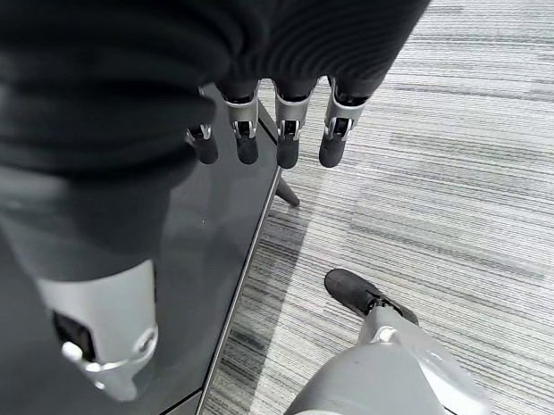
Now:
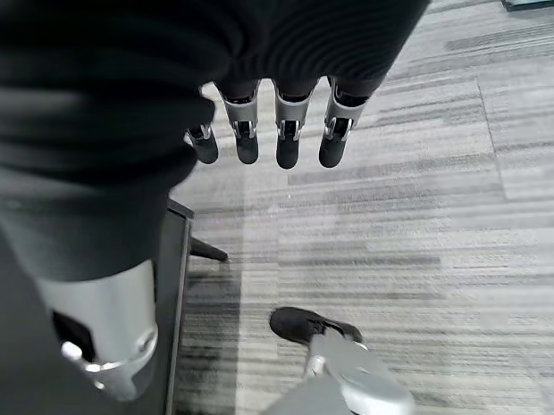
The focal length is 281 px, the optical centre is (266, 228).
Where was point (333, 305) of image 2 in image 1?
[397, 285]
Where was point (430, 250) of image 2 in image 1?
[535, 263]
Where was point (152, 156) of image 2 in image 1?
on the gripper
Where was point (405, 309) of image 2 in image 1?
[478, 315]
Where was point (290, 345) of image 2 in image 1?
[338, 307]
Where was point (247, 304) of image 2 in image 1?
[306, 255]
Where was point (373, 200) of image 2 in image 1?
[488, 187]
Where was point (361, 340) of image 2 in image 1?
[415, 328]
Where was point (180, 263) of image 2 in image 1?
[262, 197]
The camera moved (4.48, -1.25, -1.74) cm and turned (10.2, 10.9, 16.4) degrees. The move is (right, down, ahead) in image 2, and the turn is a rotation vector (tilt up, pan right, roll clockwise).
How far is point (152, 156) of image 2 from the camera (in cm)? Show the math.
Same point in image 1: it moves with the camera, so can't triangulate
Depth ≈ 6.4 cm
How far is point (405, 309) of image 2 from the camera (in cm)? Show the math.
Same point in image 1: (478, 315)
Lens distortion: small
Corrected for the turn = (478, 315) rotated by (-10.2, -10.9, -16.4) degrees = (433, 305)
Disparity in x = 433 - 405 = 28 px
Pixels from centre = 433 - 266 = 167 px
Depth = (focal length * move right - pixels from centre * move ahead) / disparity = (281 * 4.48 - 167 * (-1.74)) / 28 = (1258.88 - (-290.58)) / 28 = 1549.46 / 28 = 55.3 cm
